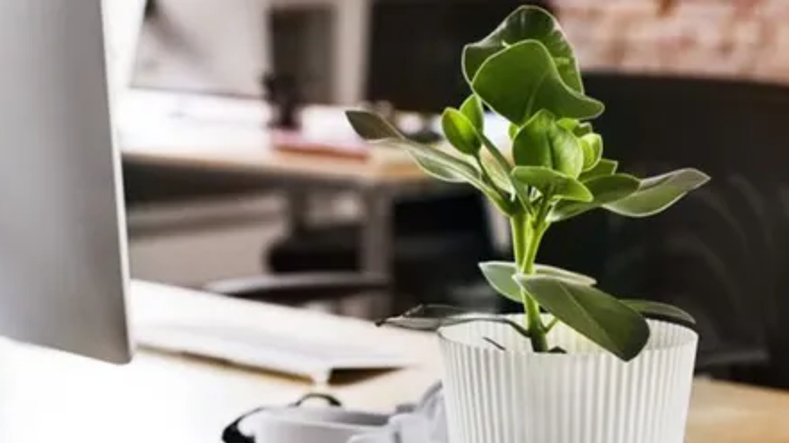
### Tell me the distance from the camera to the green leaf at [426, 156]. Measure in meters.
Approximately 1.18 m.

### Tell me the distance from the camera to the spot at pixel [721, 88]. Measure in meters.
Approximately 1.97 m.

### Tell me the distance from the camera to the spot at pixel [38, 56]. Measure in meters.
Approximately 1.37 m.

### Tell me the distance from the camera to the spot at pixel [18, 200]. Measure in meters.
Approximately 1.42 m.

